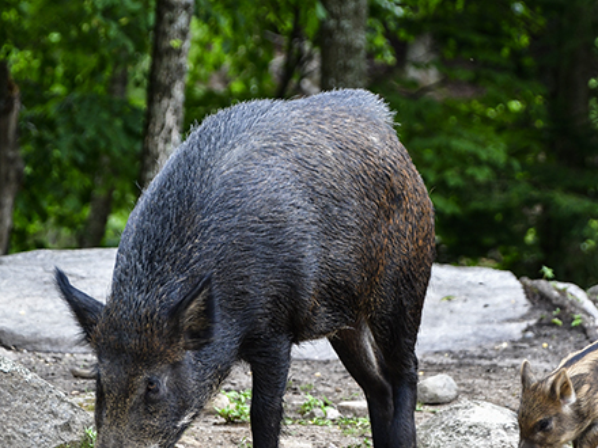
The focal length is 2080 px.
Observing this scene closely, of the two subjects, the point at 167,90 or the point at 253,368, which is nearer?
the point at 253,368

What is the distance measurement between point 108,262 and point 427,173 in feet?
27.6

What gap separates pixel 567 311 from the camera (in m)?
18.2

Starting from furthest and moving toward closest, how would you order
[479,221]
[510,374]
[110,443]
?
[479,221], [510,374], [110,443]

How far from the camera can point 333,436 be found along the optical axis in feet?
40.5

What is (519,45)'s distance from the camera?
110 feet

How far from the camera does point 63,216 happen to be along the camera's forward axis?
33.2 metres

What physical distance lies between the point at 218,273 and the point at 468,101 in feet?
86.1

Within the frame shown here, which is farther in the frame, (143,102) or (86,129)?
(143,102)

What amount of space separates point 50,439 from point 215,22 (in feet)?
48.6

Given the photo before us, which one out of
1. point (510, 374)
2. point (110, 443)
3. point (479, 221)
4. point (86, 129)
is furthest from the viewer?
point (479, 221)

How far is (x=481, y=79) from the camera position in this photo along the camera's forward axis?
30.4 metres

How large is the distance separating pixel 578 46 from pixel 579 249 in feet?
10.00

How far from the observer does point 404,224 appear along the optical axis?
10.6 m

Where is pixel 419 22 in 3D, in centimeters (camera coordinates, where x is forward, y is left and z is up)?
(3180, -183, 307)

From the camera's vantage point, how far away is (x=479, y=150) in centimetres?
2622

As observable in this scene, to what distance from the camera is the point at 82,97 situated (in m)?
24.8

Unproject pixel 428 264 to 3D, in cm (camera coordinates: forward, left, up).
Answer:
(1109, -69, -21)

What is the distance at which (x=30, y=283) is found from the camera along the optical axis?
17.2m

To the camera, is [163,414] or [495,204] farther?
[495,204]

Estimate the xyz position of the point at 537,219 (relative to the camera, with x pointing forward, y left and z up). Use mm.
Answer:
(28333, -3233, 64)

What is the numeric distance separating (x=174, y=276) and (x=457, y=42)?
2320 cm

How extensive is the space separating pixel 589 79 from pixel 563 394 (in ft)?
69.8
